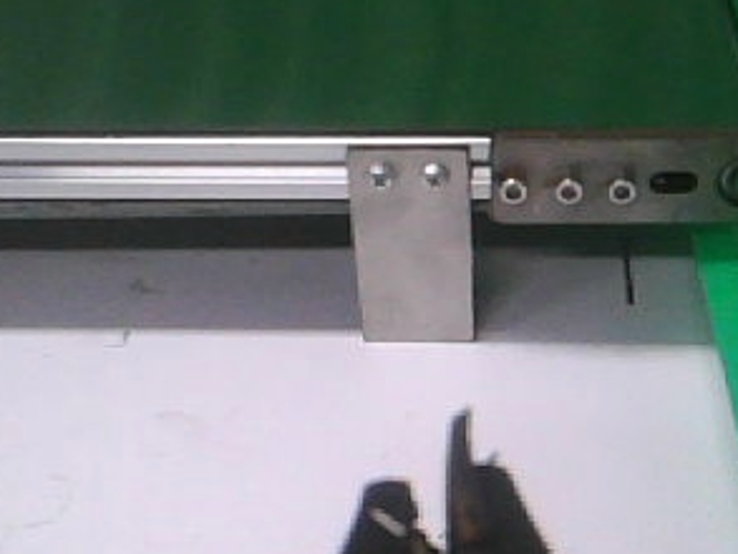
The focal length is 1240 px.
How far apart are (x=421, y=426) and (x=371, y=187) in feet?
0.221

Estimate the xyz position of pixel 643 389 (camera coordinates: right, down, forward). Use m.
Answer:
(0.077, 0.031, 0.347)

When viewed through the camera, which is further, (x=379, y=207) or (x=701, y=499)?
(x=379, y=207)

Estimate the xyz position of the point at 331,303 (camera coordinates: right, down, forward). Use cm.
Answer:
(-1.2, 0.8, 38.7)

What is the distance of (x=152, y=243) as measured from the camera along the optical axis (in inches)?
16.49

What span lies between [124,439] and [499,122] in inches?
5.32

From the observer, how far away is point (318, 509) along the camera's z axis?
32.2cm

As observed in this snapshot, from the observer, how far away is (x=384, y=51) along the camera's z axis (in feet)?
1.218

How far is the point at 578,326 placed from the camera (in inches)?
14.59

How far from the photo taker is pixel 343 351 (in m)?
0.370

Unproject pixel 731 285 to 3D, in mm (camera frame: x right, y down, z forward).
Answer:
(98, 2, 333)

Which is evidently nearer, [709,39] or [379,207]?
[379,207]

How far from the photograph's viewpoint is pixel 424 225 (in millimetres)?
343

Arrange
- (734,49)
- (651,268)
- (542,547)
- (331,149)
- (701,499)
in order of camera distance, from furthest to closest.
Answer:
1. (651,268)
2. (734,49)
3. (331,149)
4. (701,499)
5. (542,547)

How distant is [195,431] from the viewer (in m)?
0.348

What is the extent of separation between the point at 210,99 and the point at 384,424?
10.4cm

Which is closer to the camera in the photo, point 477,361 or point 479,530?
point 479,530

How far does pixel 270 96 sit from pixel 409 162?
4.8 cm

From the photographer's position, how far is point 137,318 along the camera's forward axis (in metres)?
0.389

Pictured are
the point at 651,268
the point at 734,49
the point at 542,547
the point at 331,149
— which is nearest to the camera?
the point at 542,547

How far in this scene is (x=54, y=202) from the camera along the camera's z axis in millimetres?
357

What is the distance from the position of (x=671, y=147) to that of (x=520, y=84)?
5.1 centimetres

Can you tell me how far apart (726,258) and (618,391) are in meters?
0.048
